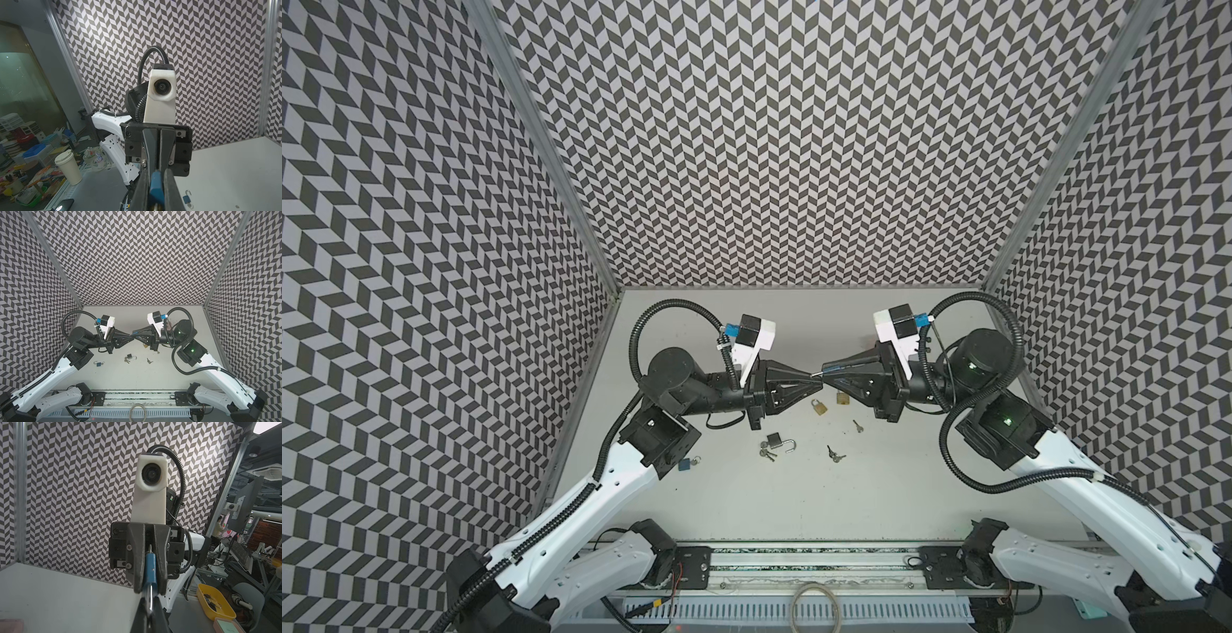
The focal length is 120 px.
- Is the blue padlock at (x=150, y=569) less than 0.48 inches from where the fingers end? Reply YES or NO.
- NO
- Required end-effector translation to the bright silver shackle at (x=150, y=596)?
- right by 0.1 inches / up by 0.6 inches / back by 0.2 inches
